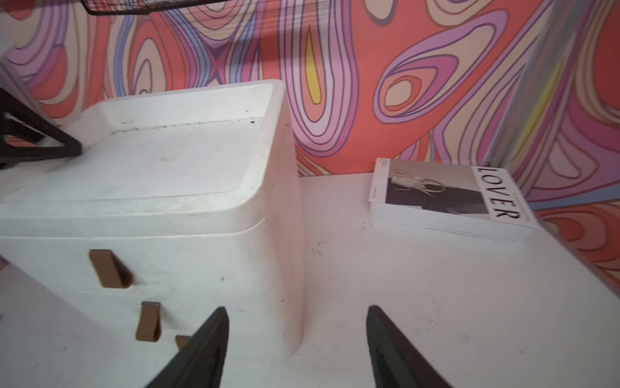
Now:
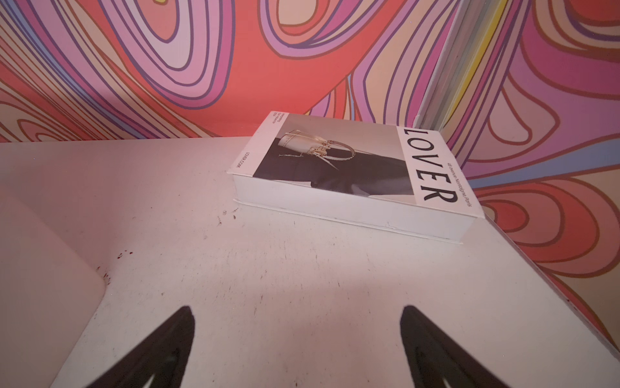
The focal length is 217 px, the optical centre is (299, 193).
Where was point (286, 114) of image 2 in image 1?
[388, 160]
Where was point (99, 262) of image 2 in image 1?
[311, 246]
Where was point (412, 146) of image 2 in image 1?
[485, 181]
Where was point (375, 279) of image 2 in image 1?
[467, 261]
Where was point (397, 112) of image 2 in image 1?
[470, 151]
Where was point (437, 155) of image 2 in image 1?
[505, 187]
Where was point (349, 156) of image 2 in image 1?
[441, 189]
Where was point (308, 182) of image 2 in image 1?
[420, 206]
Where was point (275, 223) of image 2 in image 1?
[396, 229]
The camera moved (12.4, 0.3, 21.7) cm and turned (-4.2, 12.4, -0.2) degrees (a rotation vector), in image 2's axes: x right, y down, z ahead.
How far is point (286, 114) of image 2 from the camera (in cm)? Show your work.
In image 1: (388, 160)
Lens distortion: small
Without the rotation = (388, 160) rotated by (4.2, -12.4, 0.2) degrees = (338, 146)
Parallax in x = 338 - 286 = 52 px
Pixels from centre = 338 - 299 = 39 px
Depth = (focal length · move right - pixels from centre · move ahead) / parallax = (217 · 12.4 - 39 · 21.7) / 52 = (2690.8 - 846.3) / 52 = 1844.5 / 52 = 35.5 cm
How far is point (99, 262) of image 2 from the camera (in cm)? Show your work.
In image 1: (311, 246)
Lens distortion: small
Without the rotation = (311, 246) rotated by (4.2, -12.4, 0.2) degrees = (264, 230)
Parallax in x = 264 - 99 = 165 px
Pixels from centre = 264 - 299 = -35 px
Depth = (focal length · move right - pixels from centre · move ahead) / parallax = (217 · 12.4 - (-35) · 21.7) / 165 = (2690.8 - (-759.5)) / 165 = 3450.3 / 165 = 20.9 cm
